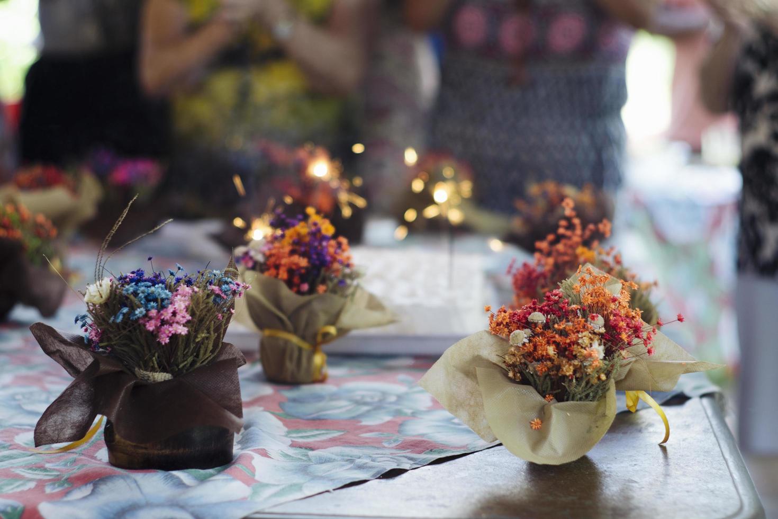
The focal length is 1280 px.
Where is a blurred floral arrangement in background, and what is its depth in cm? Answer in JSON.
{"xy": [304, 296], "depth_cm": 120.2}
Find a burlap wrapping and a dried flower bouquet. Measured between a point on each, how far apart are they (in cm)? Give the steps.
Burlap wrapping: at (521, 404), depth ≈ 99.8 cm
Dried flower bouquet: at (557, 369), depth ≈ 100.2 cm
Offset in the image plane ≈ 3.9 cm
Depth offset = 100.2 − 99.8 = 0.4 cm
Total distance = √(offset in the image plane² + depth offset²) = √(3.9² + 0.4²) = 3.9 cm
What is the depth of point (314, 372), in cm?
123.0
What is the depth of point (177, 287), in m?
1.005
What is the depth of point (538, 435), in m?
0.992
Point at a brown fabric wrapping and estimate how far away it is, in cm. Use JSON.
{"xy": [135, 394], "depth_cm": 99.5}
